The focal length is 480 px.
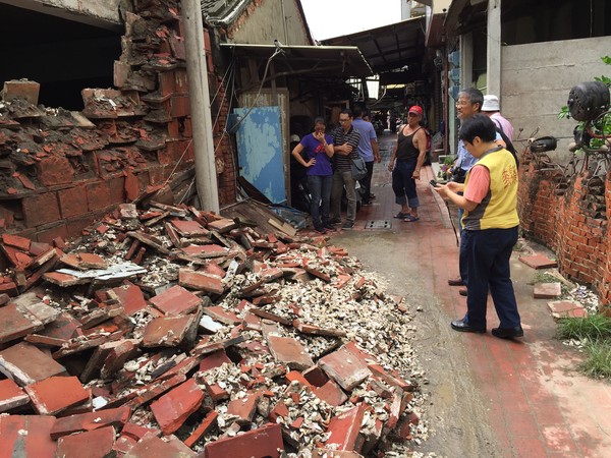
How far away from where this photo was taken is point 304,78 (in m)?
11.4

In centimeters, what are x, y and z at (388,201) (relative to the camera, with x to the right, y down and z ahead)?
(179, -60, 1030)

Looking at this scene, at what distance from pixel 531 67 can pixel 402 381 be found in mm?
6798

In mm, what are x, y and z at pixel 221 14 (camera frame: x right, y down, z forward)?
(-1428, -3643, 8102)

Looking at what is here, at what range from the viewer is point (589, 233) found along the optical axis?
4.64m

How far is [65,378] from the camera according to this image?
2781 millimetres

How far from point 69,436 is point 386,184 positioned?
35.8 feet

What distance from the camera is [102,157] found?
518 cm

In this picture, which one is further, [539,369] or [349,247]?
[349,247]

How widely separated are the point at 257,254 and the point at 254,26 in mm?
5783

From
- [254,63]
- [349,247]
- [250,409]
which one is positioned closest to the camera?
[250,409]

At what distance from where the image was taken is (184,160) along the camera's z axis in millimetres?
6641

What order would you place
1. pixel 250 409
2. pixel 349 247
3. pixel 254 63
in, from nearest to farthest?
pixel 250 409, pixel 349 247, pixel 254 63

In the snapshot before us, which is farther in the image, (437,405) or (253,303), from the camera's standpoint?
(253,303)

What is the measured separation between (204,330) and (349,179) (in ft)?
15.9

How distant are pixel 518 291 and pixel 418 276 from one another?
113 centimetres

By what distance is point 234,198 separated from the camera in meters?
7.91

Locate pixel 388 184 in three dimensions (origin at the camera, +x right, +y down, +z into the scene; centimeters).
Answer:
(218, -116, 1249)

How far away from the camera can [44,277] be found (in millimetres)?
3791

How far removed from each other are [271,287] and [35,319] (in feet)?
6.43

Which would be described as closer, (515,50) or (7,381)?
(7,381)

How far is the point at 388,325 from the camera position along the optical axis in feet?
13.9

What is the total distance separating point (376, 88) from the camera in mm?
22766
